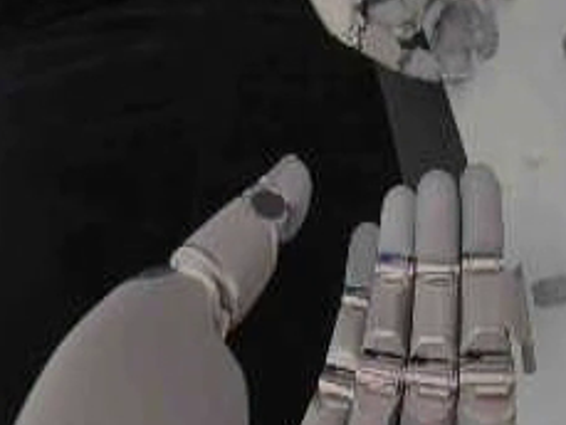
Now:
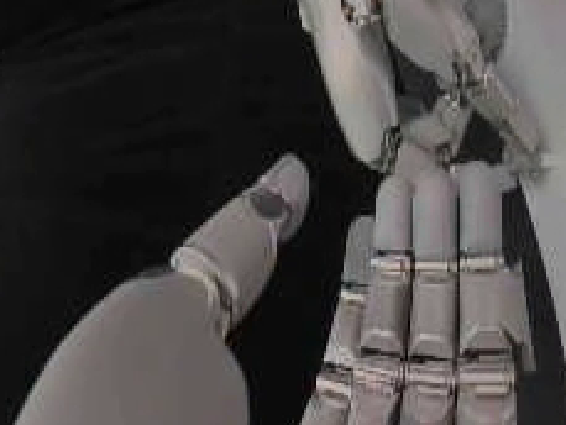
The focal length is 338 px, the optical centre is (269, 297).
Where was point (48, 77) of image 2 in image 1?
[39, 61]
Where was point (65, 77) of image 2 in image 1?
[57, 61]
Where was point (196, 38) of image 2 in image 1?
[186, 25]
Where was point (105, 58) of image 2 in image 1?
[96, 43]
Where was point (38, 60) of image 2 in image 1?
[30, 45]
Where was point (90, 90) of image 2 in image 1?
[81, 72]
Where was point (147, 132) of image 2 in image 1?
[136, 110]
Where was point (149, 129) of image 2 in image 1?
[139, 108]
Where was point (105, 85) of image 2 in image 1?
[96, 67]
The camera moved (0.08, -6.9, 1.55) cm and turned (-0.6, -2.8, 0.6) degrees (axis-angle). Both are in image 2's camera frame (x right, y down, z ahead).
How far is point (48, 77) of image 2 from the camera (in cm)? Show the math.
In image 1: (39, 61)
Lens distortion: too large to triangulate
Depth by eye ≈ 116.8 cm
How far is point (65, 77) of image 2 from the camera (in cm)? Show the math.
In image 1: (57, 61)
Lens distortion: too large to triangulate
Depth by eye ≈ 114.1 cm
